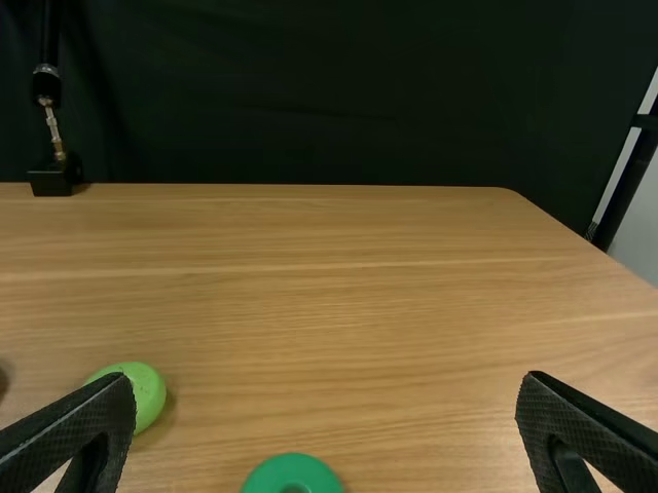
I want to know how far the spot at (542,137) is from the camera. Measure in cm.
The camera is 73.9 centimeters from the spot at (542,137).
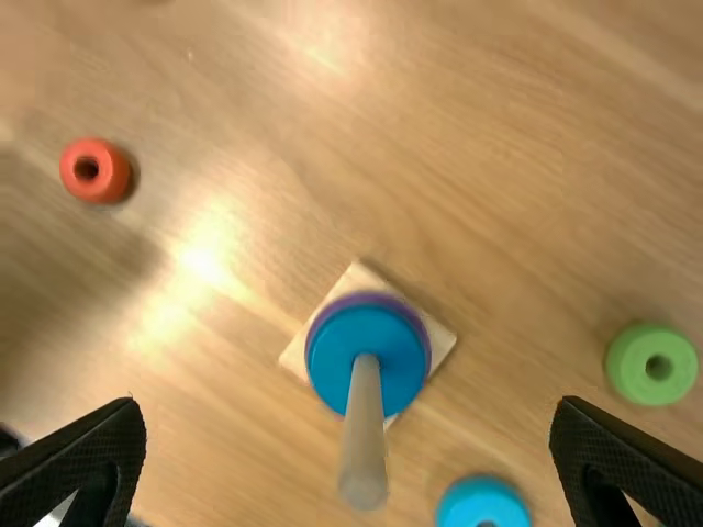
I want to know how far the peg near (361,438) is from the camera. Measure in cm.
The camera is 13.2 centimeters from the peg near (361,438).
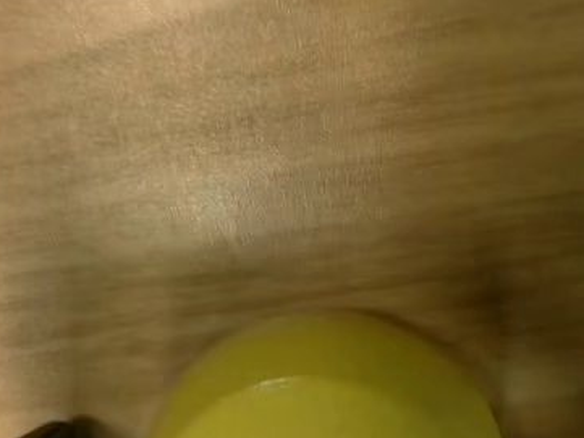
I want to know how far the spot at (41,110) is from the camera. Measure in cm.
The camera is 8.6 centimeters from the spot at (41,110).
